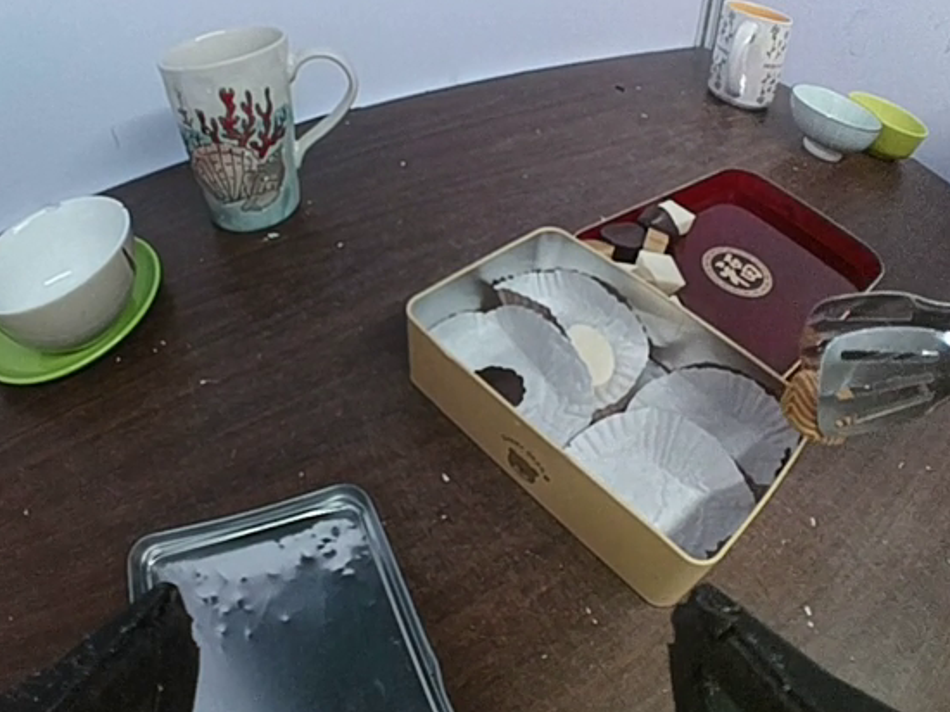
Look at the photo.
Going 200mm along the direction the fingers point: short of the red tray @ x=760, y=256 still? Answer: yes
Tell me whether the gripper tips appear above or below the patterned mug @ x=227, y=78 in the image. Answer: below
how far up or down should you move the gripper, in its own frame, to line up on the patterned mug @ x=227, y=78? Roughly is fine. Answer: up 93mm
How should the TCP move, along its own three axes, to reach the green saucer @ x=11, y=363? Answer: left 277mm, down 65mm, forward 210mm
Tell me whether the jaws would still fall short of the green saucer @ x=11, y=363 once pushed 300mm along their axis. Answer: no
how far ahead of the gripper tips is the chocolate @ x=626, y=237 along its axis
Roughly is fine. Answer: around 308mm
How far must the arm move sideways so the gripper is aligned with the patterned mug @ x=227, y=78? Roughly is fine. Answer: left 132mm
